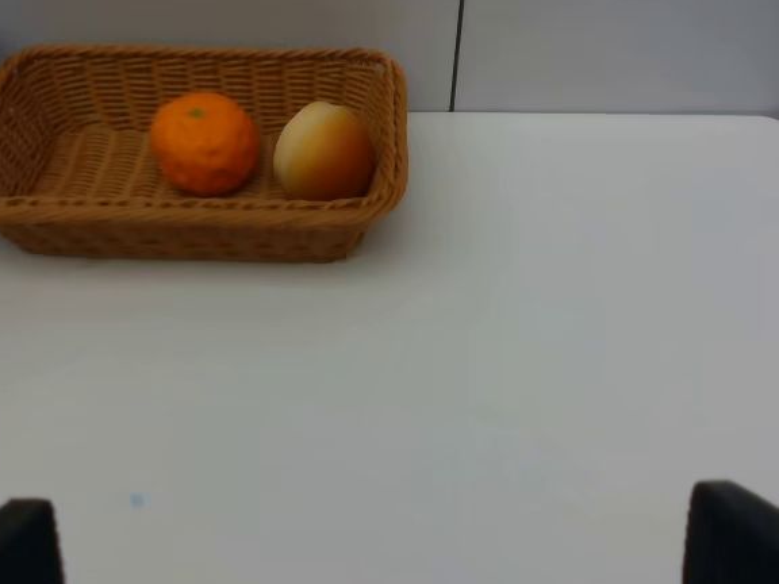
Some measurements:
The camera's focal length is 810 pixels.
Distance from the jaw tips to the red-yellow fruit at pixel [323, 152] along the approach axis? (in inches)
16.9 inches.
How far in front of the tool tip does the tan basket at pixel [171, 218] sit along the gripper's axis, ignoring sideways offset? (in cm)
38.3 centimeters.
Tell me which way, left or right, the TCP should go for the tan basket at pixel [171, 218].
Left.
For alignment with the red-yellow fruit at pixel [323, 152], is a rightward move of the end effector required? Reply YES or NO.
NO.
